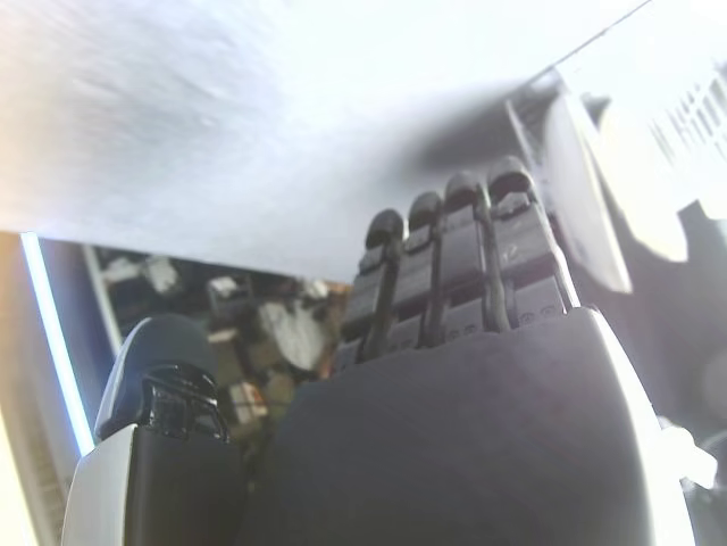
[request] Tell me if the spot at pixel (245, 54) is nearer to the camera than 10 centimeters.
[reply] no
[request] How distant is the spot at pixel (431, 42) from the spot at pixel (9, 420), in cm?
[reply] 51.3 centimeters
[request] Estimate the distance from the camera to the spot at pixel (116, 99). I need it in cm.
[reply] 17.3 centimeters
